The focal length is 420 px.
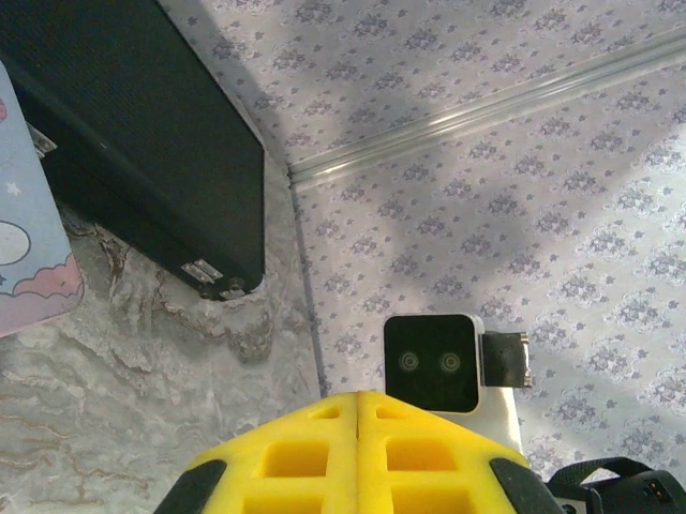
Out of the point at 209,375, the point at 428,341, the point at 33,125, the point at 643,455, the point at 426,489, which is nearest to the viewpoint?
the point at 426,489

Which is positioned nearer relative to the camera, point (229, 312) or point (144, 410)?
point (144, 410)

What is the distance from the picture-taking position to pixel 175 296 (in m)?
0.38

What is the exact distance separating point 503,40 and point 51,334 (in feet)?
2.31

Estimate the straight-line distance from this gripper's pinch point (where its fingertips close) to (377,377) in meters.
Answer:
0.60

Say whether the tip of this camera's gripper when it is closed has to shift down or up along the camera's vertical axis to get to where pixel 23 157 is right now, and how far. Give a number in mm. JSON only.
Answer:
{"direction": "up", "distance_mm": 80}

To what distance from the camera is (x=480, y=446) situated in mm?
66

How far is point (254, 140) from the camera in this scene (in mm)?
494

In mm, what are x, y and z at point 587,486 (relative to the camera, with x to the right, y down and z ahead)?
(107, 99, 179)

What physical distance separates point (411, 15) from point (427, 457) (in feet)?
2.12

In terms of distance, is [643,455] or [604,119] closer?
[643,455]

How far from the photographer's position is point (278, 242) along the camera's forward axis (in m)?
0.64

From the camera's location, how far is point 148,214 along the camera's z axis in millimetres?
296

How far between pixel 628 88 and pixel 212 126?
0.70 m

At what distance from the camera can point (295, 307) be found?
636 mm

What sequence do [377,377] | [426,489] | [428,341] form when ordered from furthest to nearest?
[377,377] → [428,341] → [426,489]

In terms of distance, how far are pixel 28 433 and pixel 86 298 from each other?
0.09 m

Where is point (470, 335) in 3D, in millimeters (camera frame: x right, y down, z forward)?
(50, 31, 163)

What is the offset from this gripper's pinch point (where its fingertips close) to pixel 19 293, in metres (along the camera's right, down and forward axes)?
(-0.135, -0.019, 0.080)

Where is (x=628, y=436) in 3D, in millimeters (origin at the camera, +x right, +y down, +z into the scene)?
(374, 232, 539)

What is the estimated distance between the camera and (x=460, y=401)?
0.16 metres

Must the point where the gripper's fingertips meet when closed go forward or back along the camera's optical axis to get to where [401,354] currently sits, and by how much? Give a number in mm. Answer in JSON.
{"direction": "forward", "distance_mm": 76}

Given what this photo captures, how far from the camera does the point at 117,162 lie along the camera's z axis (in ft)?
0.86

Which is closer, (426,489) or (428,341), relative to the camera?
(426,489)

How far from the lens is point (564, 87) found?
73.1 cm

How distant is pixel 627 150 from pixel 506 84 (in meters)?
0.23

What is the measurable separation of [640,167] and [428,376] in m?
0.68
